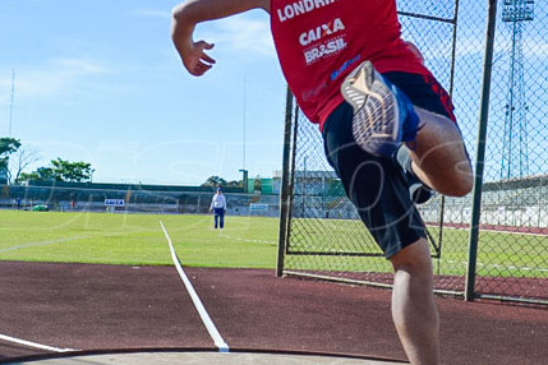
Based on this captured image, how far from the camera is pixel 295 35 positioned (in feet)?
12.5

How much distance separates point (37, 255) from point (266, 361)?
11284mm

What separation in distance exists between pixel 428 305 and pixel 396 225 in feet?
1.16

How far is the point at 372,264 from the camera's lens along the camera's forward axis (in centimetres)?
1675

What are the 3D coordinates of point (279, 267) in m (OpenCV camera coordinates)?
(0.07, 1.13, 12.18)

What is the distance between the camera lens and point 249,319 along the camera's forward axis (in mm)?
7788

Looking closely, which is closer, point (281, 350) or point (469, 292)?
point (281, 350)

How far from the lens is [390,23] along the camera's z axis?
374 cm

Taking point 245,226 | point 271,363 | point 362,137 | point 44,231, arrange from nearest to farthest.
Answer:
point 362,137 → point 271,363 → point 44,231 → point 245,226

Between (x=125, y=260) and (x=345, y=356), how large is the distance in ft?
32.0

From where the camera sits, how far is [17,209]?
7106cm

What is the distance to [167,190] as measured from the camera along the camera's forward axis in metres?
72.7

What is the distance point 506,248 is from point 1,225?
18.4 meters

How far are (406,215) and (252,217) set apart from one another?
6076 centimetres

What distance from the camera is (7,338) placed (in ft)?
20.8

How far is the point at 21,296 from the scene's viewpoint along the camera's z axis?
29.6ft

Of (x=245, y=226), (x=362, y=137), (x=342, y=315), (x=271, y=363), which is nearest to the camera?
(x=362, y=137)

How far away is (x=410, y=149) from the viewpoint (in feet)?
11.8

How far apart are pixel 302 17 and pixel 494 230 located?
33.3 meters

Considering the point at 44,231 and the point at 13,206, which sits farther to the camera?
the point at 13,206

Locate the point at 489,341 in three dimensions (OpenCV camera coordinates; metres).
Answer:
(1.64, 1.21, 6.87)

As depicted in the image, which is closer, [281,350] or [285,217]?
[281,350]

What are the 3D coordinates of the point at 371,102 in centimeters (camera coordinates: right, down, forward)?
(36, -30, 337)
